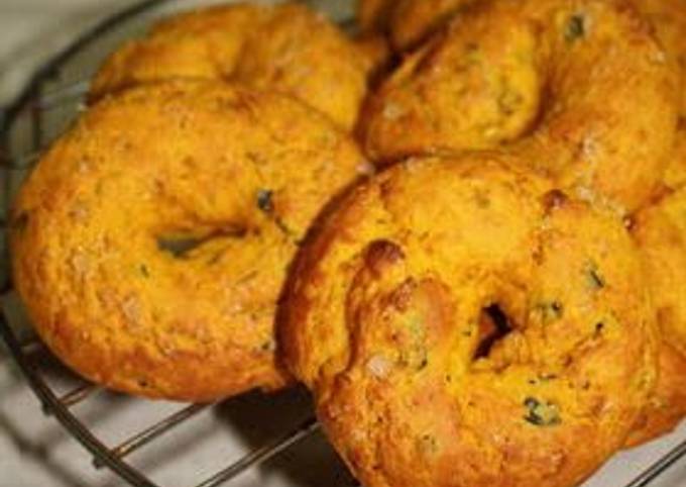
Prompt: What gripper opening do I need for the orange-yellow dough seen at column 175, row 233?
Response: Roughly 9.2 cm.

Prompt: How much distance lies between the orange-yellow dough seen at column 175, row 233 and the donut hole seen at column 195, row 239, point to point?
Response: Roughly 0.8 cm.

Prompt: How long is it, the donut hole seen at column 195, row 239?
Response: Roughly 2.5 cm.

